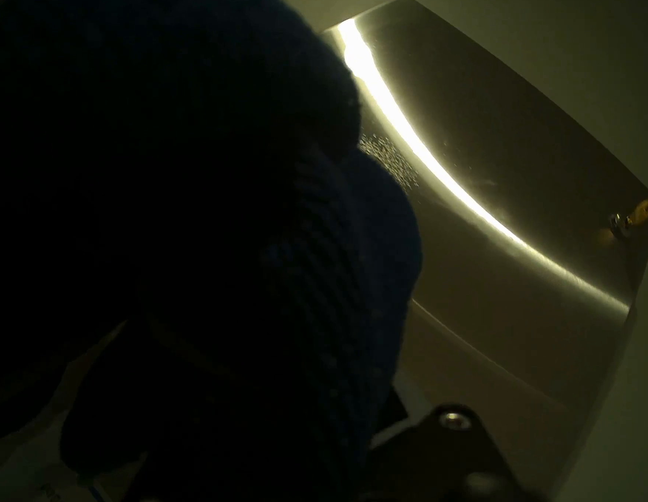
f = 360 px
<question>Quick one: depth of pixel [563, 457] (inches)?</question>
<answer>7 inches</answer>
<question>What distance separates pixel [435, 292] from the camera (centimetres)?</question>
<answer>19 centimetres</answer>
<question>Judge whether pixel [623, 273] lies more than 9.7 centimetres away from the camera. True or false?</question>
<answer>true</answer>
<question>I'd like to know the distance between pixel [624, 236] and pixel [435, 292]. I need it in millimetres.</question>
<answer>170 millimetres</answer>
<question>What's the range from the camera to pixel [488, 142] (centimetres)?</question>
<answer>25 centimetres</answer>
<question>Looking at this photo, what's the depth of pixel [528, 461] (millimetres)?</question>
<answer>164 millimetres</answer>
